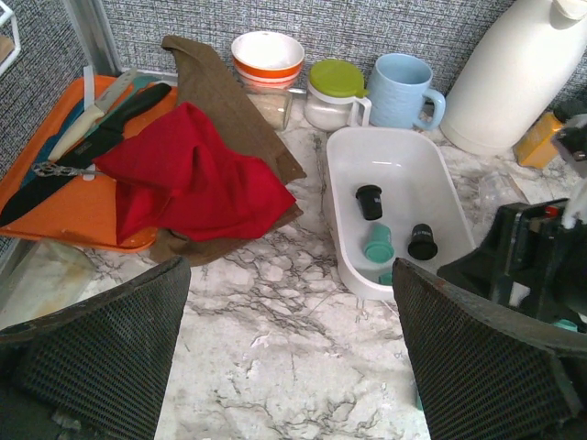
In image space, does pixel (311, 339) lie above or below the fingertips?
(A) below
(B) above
(A)
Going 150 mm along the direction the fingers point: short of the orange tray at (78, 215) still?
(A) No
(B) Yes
(B)
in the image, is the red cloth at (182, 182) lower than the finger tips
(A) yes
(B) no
(B)
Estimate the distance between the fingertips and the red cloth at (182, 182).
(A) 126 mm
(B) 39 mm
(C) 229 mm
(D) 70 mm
(C)
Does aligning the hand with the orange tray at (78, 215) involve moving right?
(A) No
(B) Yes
(A)
